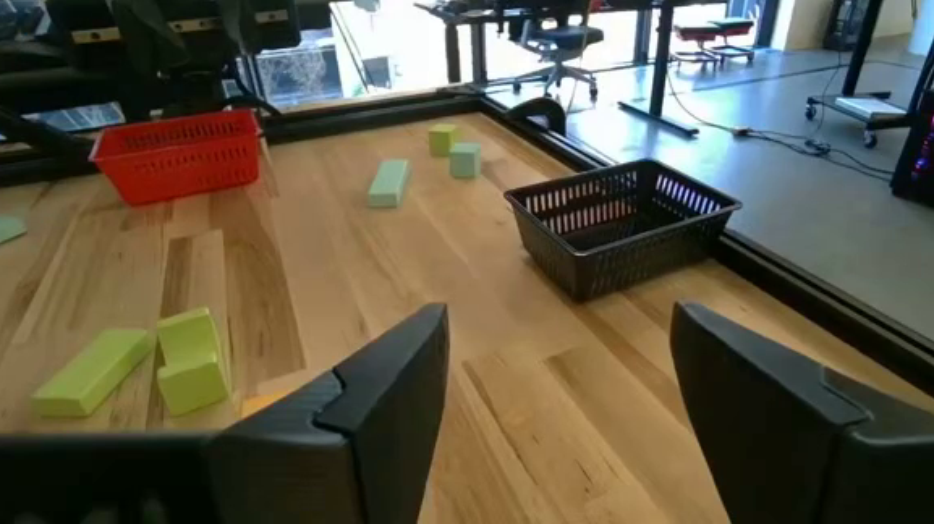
### Does the green block @ (70,397) have to be shifted right or left in the frame to come in line with the gripper?
A. right
B. left
A

### Is the yellow-green block @ (191,384) situated farther than 15 inches from the tips of the gripper's fingers, straight-line?
A. No
B. Yes
A

### Is it true that advancing the gripper 3 inches would make its fingertips undershoot the green block @ (70,397)?
A. No
B. Yes
B

